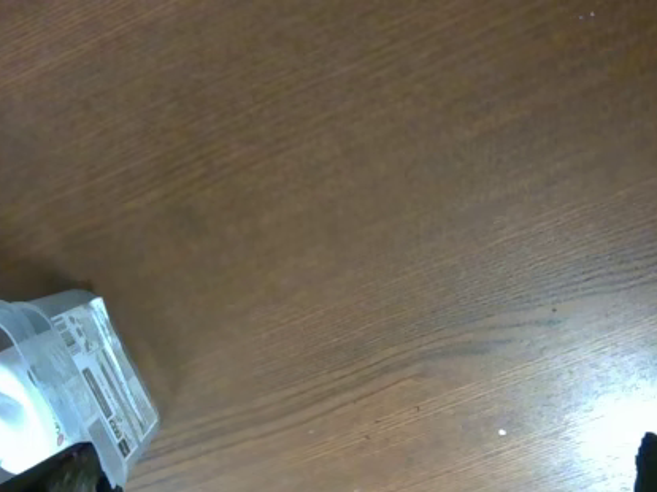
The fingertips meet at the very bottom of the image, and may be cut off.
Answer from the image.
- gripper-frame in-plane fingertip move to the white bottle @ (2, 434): 6.6 in left / 3.8 in down
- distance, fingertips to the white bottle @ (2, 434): 8.9 in
